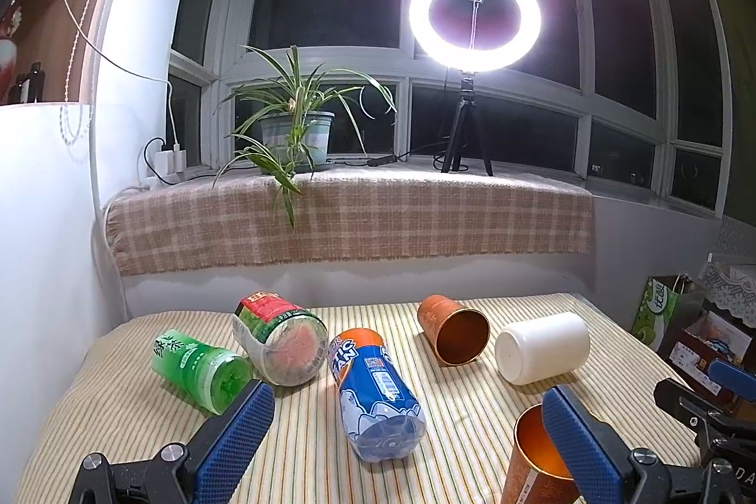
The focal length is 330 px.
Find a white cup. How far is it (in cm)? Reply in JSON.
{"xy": [542, 347], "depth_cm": 31.2}
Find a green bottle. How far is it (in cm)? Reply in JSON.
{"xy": [200, 366], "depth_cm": 25.1}
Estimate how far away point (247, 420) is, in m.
0.087
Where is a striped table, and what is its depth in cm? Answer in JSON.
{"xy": [309, 488], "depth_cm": 21.4}
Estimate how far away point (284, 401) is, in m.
0.301
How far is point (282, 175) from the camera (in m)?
0.372
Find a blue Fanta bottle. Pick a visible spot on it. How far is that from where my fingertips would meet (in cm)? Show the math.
Where the fingertips would meet: at (403, 377), depth ~ 13.1 cm
Blue Fanta bottle: at (375, 395), depth ~ 23.4 cm
Ahead = object depth - fingertip depth = 23.4 - 13.1 = 10.3 cm
Right of the fingertips ~ -2.1 cm
Down from the fingertips ~ 4.2 cm
Total distance = sqrt(ahead**2 + right**2 + down**2) = sqrt(10.3**2 + (-2.1)**2 + 4.2**2) = 11.3 cm
